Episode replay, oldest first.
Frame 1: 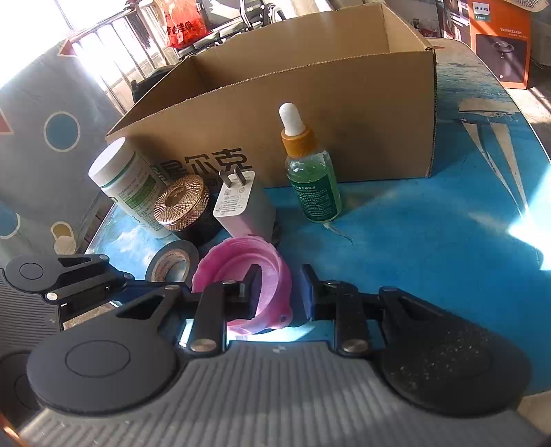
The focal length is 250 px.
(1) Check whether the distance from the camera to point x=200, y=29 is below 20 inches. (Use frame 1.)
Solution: no
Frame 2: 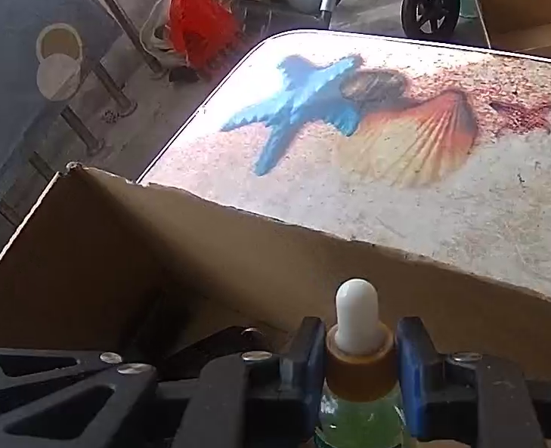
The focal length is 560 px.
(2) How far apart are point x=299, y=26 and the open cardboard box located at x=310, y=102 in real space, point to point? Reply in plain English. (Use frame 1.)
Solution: The segment joining point x=299, y=26 and the open cardboard box located at x=310, y=102 has a length of 8.9 inches.
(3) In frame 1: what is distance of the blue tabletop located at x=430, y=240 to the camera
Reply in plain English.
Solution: The range from the camera to the blue tabletop located at x=430, y=240 is 6.5 inches.
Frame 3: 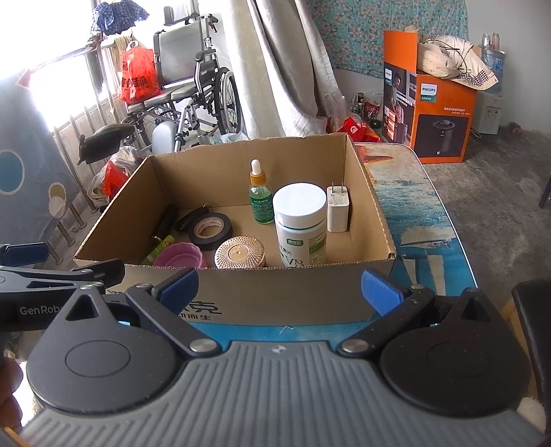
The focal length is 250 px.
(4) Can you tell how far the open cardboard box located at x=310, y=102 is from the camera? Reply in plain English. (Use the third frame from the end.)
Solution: Along the camera's viewing axis, the open cardboard box located at x=310, y=102 is 6.5 inches out.
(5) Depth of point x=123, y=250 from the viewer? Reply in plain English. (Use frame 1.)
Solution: Relative to the camera, point x=123, y=250 sits at a depth of 11.1 inches.
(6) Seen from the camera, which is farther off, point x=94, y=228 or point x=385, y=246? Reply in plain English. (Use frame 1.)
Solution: Looking at point x=94, y=228 and point x=385, y=246, the one further back is point x=94, y=228.
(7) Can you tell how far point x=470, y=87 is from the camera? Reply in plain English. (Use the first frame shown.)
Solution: From the lens, point x=470, y=87 is about 10.0 inches away.
